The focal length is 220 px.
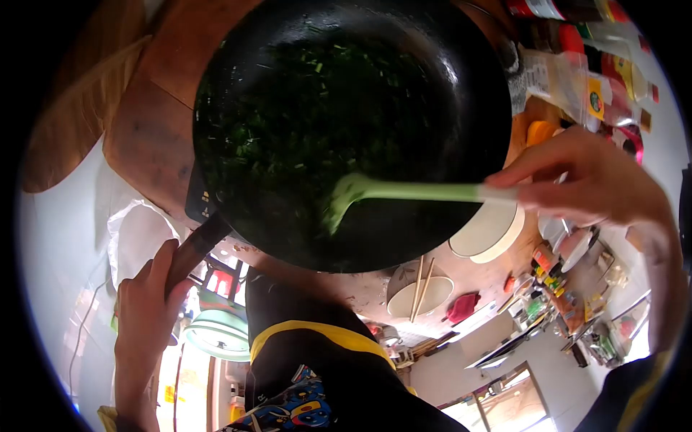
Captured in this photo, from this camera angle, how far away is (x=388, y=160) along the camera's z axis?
278 mm

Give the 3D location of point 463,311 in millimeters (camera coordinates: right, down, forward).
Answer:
(356, 310, 651)

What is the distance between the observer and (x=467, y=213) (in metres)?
0.222

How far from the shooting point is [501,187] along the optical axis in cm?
13.8

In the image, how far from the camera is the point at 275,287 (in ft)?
1.369

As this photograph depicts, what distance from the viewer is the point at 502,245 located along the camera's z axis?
1.755 feet

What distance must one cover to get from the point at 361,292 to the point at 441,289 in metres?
0.195

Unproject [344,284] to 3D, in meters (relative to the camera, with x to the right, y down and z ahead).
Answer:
(-0.033, 0.146, 0.491)

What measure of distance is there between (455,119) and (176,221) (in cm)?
48.5

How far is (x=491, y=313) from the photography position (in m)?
0.882

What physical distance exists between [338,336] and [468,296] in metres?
0.497

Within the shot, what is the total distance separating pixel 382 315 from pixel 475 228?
384 millimetres

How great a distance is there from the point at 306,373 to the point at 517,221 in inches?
23.07

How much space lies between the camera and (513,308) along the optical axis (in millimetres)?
949

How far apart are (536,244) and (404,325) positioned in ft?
1.797

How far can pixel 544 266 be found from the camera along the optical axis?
56.0 centimetres

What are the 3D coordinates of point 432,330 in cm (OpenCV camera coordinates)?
(31.0, 46.2, 81.8)

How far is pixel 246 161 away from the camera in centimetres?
20.9
